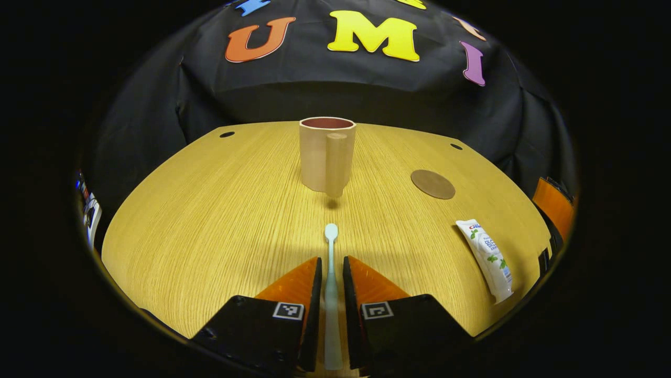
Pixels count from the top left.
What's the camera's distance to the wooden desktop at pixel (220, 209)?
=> I'd say 0.191 metres.
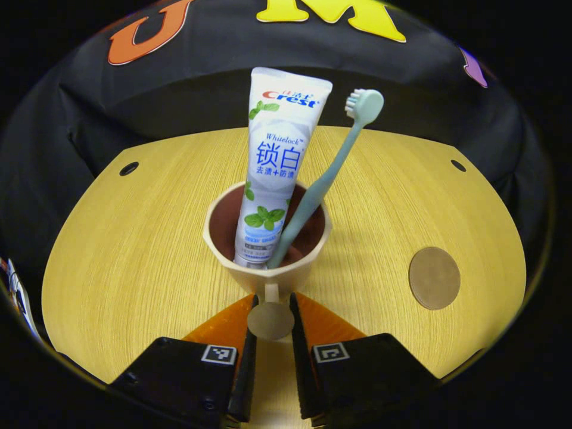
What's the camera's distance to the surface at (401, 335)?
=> I'd say 0.128 metres.
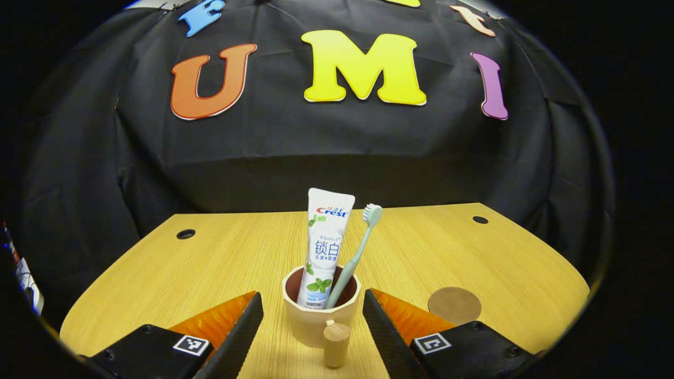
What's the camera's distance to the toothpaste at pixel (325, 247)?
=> I'd say 0.170 metres.
